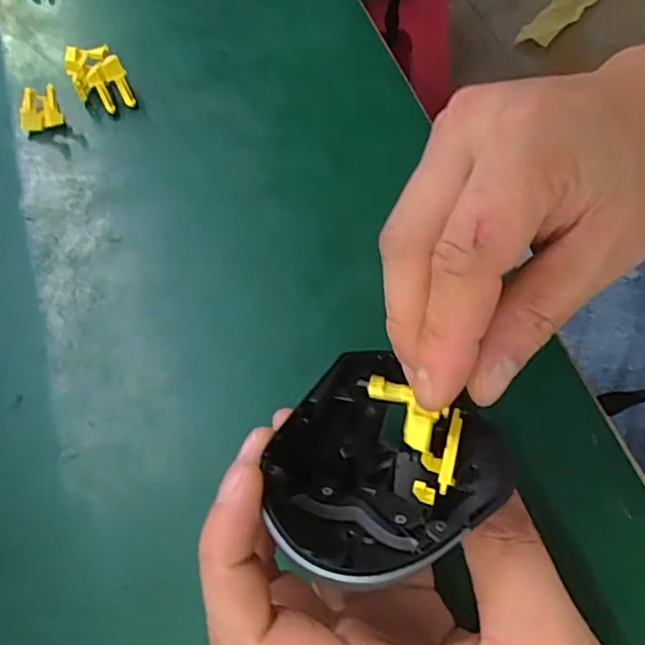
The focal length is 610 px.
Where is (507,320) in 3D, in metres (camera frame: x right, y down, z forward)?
(0.061, -0.001, 0.201)

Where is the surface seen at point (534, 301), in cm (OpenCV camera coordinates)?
(7.0, -0.7, 20.2)

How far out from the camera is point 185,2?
0.439 meters

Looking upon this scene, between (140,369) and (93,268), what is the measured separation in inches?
2.80

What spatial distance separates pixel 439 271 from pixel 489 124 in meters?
0.049

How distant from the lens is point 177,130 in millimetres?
388

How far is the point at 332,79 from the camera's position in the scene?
1.294ft

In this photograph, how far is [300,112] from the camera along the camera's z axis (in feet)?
1.254

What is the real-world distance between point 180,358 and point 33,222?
12.9 centimetres

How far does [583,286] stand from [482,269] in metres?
0.045

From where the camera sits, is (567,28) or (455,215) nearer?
(455,215)

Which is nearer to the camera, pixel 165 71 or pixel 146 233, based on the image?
pixel 146 233

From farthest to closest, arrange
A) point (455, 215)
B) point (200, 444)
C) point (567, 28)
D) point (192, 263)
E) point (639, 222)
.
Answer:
point (567, 28) → point (192, 263) → point (200, 444) → point (639, 222) → point (455, 215)

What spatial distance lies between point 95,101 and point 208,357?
20.0cm

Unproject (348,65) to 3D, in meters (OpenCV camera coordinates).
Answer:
(0.017, -0.167, 0.398)

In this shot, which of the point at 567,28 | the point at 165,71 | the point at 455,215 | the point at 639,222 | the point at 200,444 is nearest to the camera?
the point at 455,215

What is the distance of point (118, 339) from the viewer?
0.317 meters

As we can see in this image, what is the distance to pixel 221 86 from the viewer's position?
1.313ft

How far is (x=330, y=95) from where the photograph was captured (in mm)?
387

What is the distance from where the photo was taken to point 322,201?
0.353 meters

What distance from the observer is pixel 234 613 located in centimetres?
16.5

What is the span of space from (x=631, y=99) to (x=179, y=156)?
26.3 cm

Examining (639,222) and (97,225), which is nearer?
(639,222)
